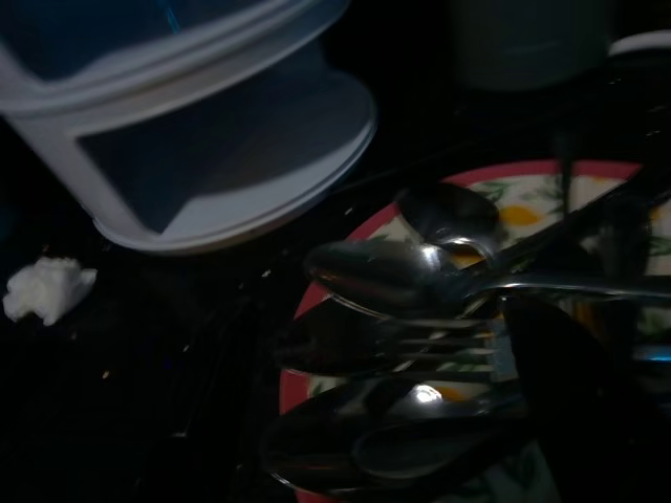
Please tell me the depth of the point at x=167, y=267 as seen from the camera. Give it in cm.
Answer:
around 28.1 cm
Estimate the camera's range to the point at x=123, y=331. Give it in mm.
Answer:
around 250 mm
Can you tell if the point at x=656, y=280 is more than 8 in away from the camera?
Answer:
nope
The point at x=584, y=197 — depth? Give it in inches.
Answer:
around 7.9 in
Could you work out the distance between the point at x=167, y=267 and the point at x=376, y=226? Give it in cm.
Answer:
around 14.5 cm
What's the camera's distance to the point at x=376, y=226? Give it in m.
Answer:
around 0.232 m
